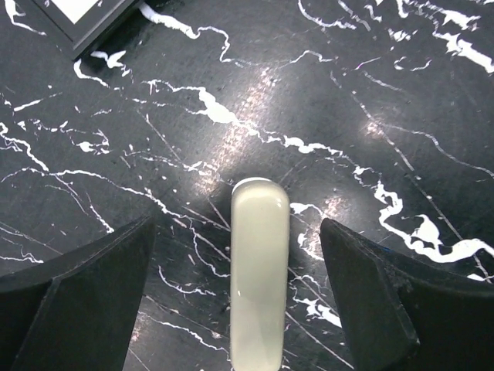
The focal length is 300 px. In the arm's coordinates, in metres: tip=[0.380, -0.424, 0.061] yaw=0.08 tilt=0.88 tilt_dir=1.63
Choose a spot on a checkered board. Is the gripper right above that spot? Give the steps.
Checkered board: pixel (69, 27)
Spot straight below the gripper: (237, 224)
Offset right in the picture ≈ -0.093 m
Offset up in the picture ≈ 0.107 m
Picture right, in the arm's axes = (cos(yaw), sin(yaw)) = (cos(0.08), sin(0.08)) = (0.997, 0.080)
Picture up, in the arm's axes = (-sin(yaw), cos(yaw)) = (-0.080, 0.997)
Move = offset right × picture right + offset up × picture up = -0.093 × (0.997, 0.080) + 0.107 × (-0.080, 0.997) = (-0.101, 0.099) m
Target = tip + move = (0.380, -0.424) + (-0.101, 0.099) = (0.279, -0.325) m
Distance to move = √((-0.101)² + 0.099²) = 0.141 m
Lined up (within 0.02 m)? 0.141 ≥ 0.02, so no
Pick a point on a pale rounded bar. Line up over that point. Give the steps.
Pale rounded bar: pixel (259, 263)
Spot straight below the gripper: (237, 224)
Offset right in the picture ≈ 0.011 m
Offset up in the picture ≈ -0.017 m
Picture right, in the arm's axes = (cos(yaw), sin(yaw)) = (cos(0.08), sin(0.08)) = (0.997, 0.080)
Picture up, in the arm's axes = (-sin(yaw), cos(yaw)) = (-0.080, 0.997)
Move = offset right × picture right + offset up × picture up = 0.011 × (0.997, 0.080) + (-0.017) × (-0.080, 0.997) = (0.012, -0.016) m
Target = tip + move = (0.380, -0.424) + (0.012, -0.016) = (0.392, -0.440) m
Distance to move = √(0.012² + (-0.016)²) = 0.02000 m
Already lined up (within 0.02 m)? 0.02000 ≥ 0.02, so no
